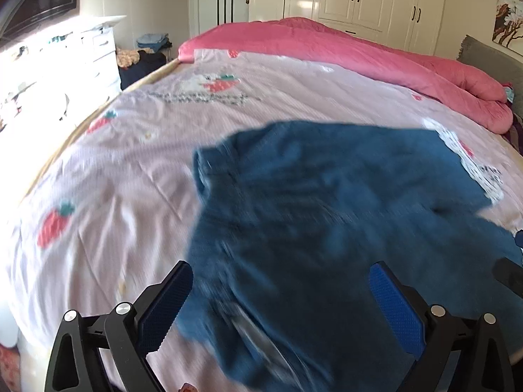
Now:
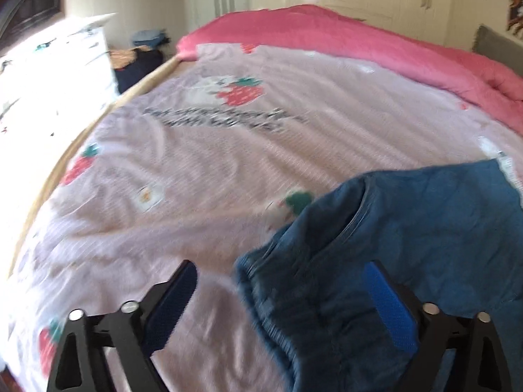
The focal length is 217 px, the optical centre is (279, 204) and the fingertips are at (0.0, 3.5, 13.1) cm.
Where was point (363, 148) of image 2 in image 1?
[297, 113]
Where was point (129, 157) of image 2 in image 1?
[138, 118]
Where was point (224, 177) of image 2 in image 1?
[198, 126]
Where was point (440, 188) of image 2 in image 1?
[352, 134]
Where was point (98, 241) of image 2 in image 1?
[112, 154]
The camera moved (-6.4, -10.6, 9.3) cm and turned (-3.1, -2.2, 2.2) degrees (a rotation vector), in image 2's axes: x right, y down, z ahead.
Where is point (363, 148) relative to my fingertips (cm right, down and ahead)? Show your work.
Same point in image 1: (297, 113)
Lens distortion: too large to triangulate
Depth by eye ≈ 24.5 cm
Right of the camera ≈ 10.3 cm
Down from the camera ≈ -7.0 cm
Offset = (right, down, depth) − fingertips = (10.3, -7.0, 24.5) − (0.0, 3.5, 13.1) = (10.3, -10.5, 11.4) cm
If I closed now, would that point be between the fingertips? no
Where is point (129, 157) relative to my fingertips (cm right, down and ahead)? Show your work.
Same point in image 1: (138, 118)
Lens distortion: too large to triangulate
Depth by eye ≈ 21.9 cm
Right of the camera ≈ -18.6 cm
Down from the camera ≈ -5.8 cm
Offset = (right, down, depth) − fingertips = (-18.6, -5.8, 21.9) − (0.0, 3.5, 13.1) = (-18.6, -9.3, 8.8) cm
If I closed now, would that point be between the fingertips? no
